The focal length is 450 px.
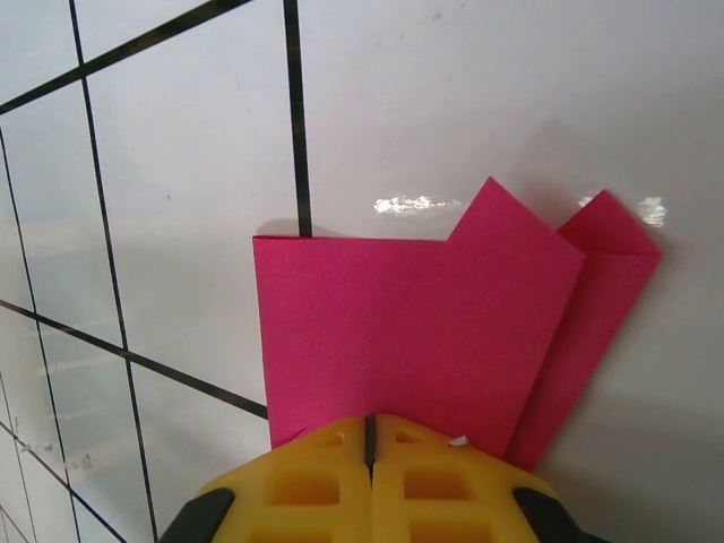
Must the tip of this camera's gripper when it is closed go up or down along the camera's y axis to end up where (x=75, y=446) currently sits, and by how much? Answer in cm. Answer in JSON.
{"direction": "down", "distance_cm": 5.3}

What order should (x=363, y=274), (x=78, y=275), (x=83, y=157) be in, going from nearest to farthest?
(x=363, y=274)
(x=83, y=157)
(x=78, y=275)

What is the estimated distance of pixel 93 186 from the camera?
0.521 feet

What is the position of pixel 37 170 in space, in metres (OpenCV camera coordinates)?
(-0.138, -0.045, 0.189)

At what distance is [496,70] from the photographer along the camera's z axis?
0.067 meters

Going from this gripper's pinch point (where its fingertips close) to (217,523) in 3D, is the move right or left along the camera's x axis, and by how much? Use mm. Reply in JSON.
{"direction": "left", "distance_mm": 20}

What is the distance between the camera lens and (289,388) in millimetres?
105

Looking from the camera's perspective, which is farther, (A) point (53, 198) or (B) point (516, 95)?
(A) point (53, 198)

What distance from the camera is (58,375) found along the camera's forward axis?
223 millimetres

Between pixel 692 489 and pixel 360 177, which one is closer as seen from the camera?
pixel 692 489

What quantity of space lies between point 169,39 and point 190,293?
69 mm

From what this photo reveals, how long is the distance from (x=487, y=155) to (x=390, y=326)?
0.113 ft

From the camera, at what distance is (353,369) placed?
0.301 ft

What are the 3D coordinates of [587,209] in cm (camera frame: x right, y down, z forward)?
(3.1, -0.9, 6.2)

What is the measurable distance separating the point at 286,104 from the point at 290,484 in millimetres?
73

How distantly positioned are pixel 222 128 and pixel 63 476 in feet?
0.813

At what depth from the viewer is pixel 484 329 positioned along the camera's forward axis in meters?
0.072

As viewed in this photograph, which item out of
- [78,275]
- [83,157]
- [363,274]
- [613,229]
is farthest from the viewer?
[78,275]

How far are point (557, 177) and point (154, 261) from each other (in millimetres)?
122

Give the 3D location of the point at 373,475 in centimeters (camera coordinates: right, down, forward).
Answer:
(0.2, 3.0, 6.6)

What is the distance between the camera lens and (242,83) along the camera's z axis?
0.101 metres

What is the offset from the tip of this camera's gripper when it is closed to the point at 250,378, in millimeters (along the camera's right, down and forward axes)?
(-32, -7, 28)

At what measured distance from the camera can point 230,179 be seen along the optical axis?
110 mm

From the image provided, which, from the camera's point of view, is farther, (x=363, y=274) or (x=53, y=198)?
(x=53, y=198)

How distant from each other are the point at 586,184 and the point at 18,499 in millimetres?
440

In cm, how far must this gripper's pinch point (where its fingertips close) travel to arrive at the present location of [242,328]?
4.7

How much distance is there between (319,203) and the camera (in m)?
0.093
